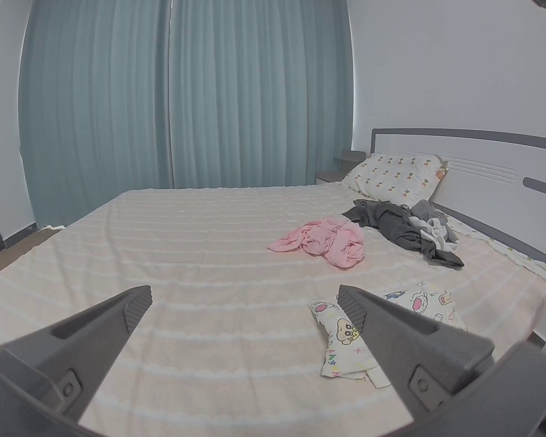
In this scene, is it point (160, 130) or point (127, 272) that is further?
point (160, 130)

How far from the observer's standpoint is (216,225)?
81.3 centimetres

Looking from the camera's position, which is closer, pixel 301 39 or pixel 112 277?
pixel 112 277

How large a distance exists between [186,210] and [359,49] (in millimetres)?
2012

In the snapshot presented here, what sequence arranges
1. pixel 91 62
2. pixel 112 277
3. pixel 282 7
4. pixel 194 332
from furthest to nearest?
pixel 282 7
pixel 91 62
pixel 112 277
pixel 194 332

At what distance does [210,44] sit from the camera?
3.864 feet

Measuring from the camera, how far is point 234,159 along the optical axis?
159.5 centimetres

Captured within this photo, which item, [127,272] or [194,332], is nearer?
[194,332]

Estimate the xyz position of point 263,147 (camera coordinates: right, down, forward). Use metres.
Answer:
(-0.076, -0.599, 1.625)

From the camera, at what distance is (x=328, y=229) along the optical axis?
667 mm

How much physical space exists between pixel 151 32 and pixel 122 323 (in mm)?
1970

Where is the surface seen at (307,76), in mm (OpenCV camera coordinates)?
(337, -1228, 1496)

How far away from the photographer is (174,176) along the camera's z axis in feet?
4.930

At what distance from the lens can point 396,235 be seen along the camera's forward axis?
27.08 inches

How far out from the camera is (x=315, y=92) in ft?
5.157

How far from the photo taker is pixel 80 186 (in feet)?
4.176

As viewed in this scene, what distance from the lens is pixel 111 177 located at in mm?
1332

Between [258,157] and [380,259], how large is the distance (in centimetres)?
130.7

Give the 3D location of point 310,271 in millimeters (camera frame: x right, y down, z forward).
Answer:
(104, 147, 557)

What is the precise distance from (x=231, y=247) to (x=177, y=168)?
116.3cm

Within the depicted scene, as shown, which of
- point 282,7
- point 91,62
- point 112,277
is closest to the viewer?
point 112,277

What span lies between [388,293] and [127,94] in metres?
1.951

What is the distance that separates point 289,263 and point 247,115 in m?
1.346
